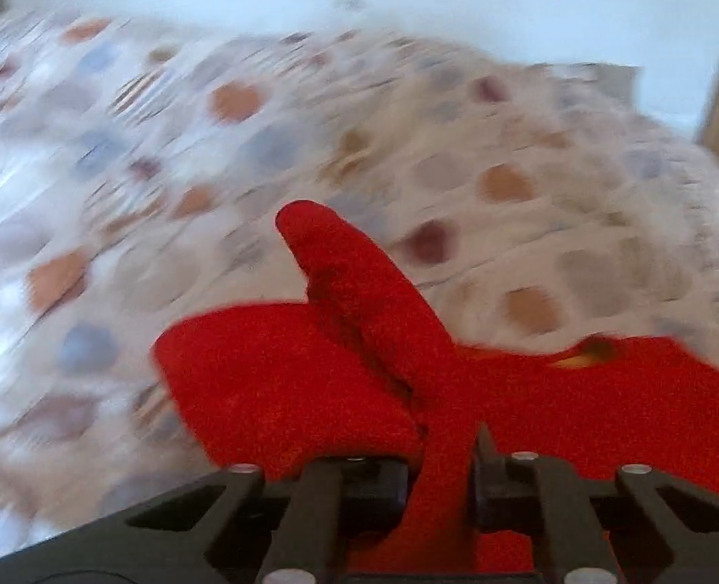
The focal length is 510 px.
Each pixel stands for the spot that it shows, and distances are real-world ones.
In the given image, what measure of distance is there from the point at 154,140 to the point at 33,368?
288 mm

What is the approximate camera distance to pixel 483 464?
0.107m

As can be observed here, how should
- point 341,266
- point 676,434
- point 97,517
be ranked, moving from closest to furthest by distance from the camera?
point 341,266
point 97,517
point 676,434

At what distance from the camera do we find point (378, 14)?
1273 millimetres

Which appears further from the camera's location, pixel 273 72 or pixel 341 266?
pixel 273 72

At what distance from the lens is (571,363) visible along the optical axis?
0.335m

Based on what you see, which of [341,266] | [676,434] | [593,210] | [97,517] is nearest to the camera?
[341,266]

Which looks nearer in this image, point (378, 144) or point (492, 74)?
point (378, 144)

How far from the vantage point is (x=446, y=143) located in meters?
0.551

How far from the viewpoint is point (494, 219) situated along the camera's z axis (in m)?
0.456

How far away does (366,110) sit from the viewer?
1.776 ft

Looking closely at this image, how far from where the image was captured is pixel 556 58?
1282 millimetres

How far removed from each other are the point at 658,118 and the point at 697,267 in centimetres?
113.4

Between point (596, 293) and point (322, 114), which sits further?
point (322, 114)

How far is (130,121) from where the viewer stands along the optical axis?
522 mm

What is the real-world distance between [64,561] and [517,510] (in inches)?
3.21

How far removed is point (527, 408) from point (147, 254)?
0.318 metres

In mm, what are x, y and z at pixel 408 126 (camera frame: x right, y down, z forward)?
(51, -185, 553)

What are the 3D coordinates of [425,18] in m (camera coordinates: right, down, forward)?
(0.155, -0.754, 1.268)

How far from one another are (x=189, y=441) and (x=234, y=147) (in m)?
0.311

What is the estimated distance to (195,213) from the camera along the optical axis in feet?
1.473

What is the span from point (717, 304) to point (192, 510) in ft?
1.752

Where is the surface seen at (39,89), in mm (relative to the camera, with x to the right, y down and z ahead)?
(-406, -247, 509)
